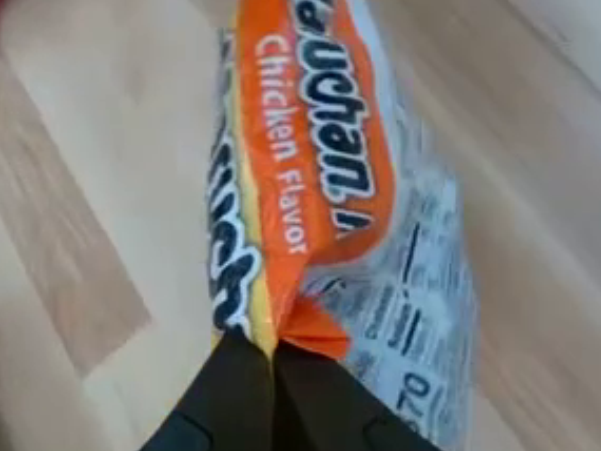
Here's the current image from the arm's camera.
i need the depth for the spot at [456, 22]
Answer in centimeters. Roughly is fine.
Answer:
23
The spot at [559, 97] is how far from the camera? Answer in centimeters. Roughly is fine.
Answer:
21
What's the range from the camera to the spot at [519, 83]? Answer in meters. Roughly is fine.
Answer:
0.22
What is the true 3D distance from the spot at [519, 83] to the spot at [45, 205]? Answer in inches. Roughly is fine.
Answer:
8
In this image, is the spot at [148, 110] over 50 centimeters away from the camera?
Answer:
No.
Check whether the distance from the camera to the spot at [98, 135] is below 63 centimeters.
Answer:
Yes.
